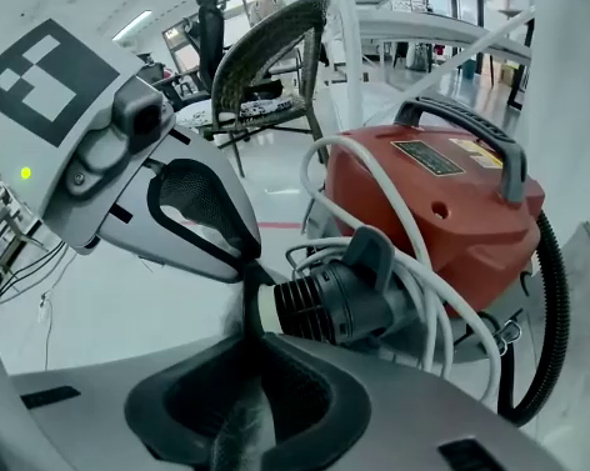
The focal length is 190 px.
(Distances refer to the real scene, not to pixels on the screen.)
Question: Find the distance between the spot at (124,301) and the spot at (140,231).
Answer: Close to 0.79 m.

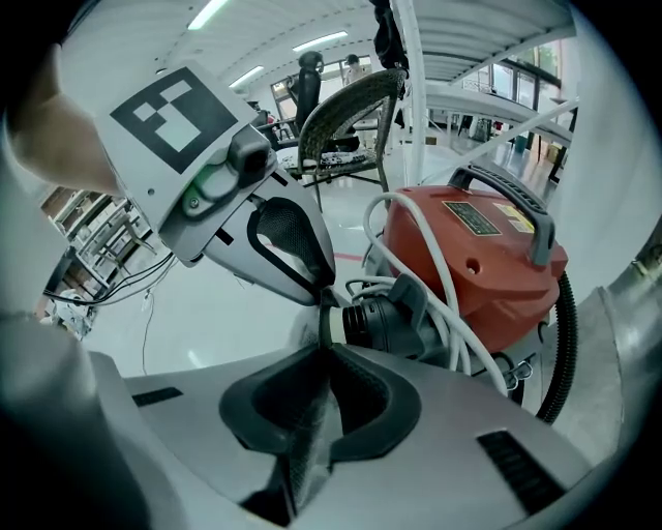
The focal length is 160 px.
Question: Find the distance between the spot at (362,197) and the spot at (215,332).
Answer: Close to 1.17 m.

